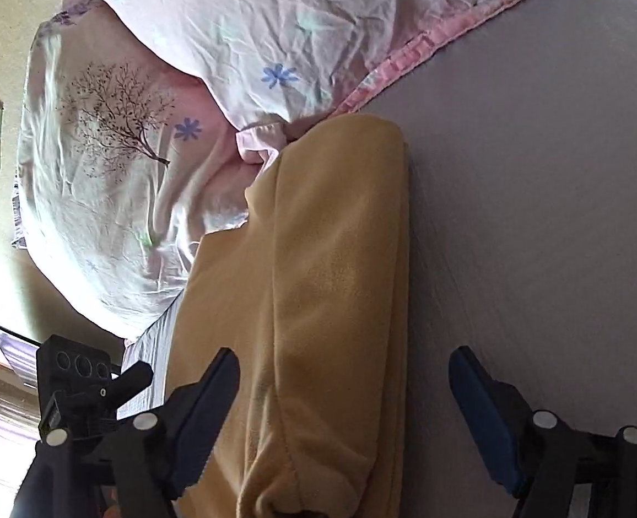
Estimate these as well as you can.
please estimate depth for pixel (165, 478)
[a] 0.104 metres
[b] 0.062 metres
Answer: [b]
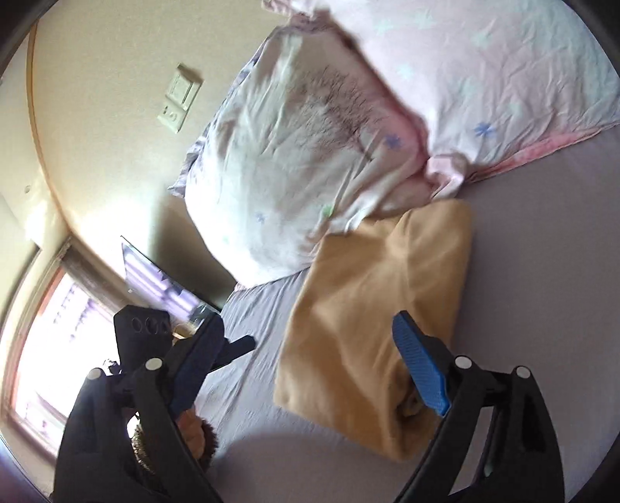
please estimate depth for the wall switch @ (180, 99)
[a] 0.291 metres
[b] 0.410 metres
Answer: [b]
